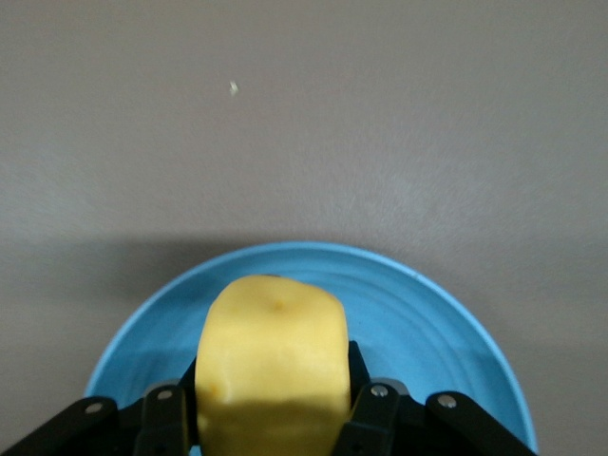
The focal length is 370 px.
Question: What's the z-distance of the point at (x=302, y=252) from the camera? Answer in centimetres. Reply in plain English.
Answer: Close to 16.4 centimetres.

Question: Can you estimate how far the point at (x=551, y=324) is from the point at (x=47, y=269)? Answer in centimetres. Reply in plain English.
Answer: Roughly 25.2 centimetres.

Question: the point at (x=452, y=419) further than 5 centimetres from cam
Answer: Yep

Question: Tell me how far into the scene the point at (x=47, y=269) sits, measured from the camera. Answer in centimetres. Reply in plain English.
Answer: The point at (x=47, y=269) sits about 18.5 centimetres away.

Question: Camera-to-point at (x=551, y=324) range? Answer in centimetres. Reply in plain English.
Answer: I'd estimate 17.8 centimetres.

